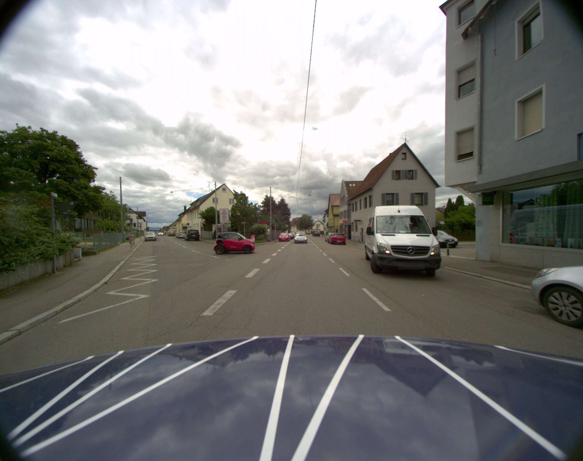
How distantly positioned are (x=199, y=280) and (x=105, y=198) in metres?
19.5

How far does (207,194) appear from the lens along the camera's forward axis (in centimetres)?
4904

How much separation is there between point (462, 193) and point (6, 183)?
3149 cm

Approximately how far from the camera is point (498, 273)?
741 centimetres

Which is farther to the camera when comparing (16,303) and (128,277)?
(128,277)

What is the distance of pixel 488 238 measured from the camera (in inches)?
366

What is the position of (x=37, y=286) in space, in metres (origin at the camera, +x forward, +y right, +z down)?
(6.64, -8.27, 1.74)

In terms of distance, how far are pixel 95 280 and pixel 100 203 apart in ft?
53.4

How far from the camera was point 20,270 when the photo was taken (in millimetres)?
6378

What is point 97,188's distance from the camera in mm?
18994

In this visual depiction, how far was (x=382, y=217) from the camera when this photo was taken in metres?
7.87

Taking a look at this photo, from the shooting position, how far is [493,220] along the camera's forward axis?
8.94 metres

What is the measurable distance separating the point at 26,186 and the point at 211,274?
65.7 feet

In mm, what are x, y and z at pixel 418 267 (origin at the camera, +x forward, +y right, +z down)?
(6251, 3850, 1047)

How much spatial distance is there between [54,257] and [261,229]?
2372 cm

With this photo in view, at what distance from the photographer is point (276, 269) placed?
8.85m

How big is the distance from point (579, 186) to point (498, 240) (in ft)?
9.51

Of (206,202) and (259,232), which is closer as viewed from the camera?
(259,232)

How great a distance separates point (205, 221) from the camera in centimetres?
4073

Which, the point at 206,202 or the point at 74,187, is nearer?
the point at 74,187

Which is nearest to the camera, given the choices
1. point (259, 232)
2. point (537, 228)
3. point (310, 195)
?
point (537, 228)

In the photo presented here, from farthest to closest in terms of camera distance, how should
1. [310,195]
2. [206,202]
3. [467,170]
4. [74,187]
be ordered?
[206,202], [310,195], [74,187], [467,170]

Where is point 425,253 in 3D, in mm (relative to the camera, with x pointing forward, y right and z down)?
(6141, 3977, 630)
